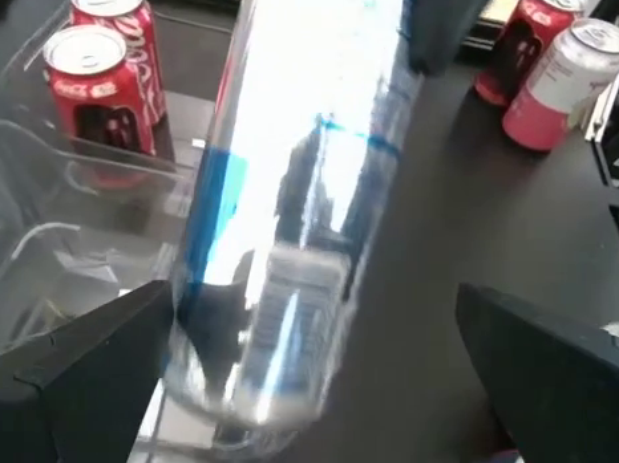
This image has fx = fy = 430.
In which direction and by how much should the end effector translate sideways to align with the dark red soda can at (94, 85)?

5.4 inches left

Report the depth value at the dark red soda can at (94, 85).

Approximately 11.4 inches

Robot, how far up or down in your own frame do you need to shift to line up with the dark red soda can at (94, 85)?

1.9 inches up

